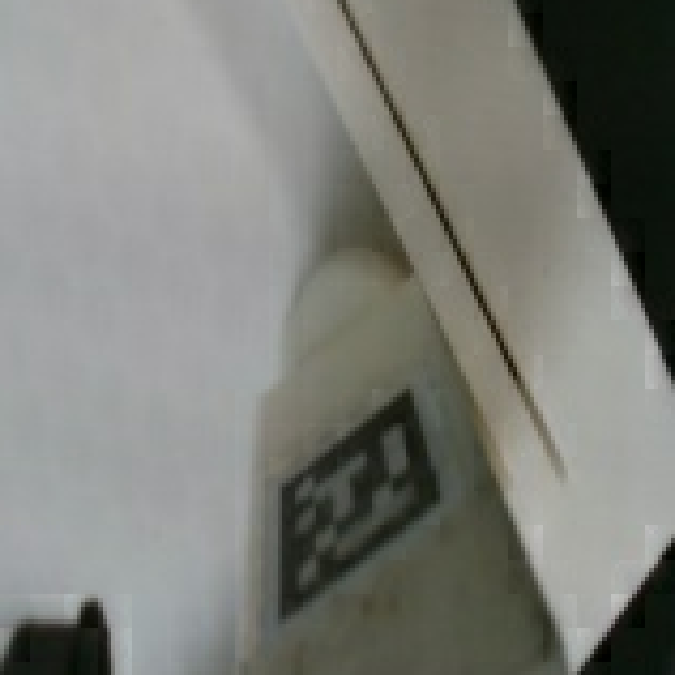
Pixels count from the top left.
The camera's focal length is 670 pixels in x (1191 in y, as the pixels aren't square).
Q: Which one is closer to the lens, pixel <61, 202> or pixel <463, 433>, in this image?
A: pixel <463, 433>
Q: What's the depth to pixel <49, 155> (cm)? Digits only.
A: 13.1
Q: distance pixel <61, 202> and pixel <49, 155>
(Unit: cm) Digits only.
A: 0.5
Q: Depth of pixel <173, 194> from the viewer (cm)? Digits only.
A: 13.3
